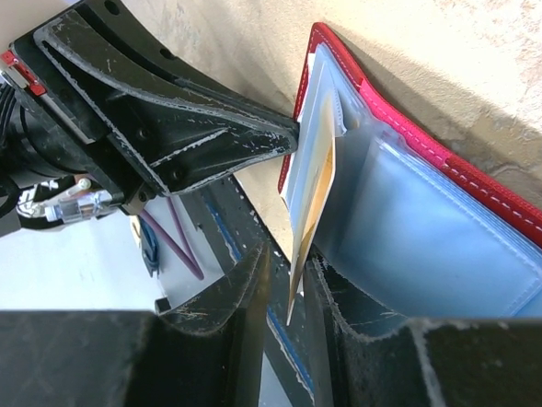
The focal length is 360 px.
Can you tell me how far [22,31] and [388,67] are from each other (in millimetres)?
159

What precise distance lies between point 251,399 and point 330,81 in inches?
4.72

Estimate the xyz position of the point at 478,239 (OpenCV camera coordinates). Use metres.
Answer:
(0.061, 0.011, 0.102)

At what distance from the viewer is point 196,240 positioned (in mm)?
432

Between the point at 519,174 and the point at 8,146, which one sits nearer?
the point at 519,174

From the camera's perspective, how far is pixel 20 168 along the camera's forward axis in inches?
8.78

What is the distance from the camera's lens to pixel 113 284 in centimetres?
256.5

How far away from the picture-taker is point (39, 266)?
2.545m

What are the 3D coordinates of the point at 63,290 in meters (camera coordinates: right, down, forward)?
(-1.397, 0.585, 2.467)

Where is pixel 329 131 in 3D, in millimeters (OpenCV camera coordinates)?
(23, -28, 138)

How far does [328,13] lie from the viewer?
157 millimetres

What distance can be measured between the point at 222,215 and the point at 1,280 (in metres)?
2.758

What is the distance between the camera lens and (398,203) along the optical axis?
0.124 metres

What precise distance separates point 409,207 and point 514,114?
4.1cm

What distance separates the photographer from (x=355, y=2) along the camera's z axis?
14.2 centimetres

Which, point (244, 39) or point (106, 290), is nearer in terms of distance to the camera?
point (244, 39)

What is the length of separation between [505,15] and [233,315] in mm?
106

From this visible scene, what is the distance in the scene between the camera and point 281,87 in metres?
0.204

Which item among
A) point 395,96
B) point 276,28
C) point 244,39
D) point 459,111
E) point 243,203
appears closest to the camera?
point 459,111

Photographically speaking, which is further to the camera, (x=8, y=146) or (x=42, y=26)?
(x=8, y=146)

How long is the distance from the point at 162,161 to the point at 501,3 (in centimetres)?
16.1

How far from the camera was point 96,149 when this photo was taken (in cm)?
19.0

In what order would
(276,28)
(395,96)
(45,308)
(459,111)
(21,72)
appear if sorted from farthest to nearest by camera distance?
(45,308) > (276,28) > (21,72) > (395,96) > (459,111)
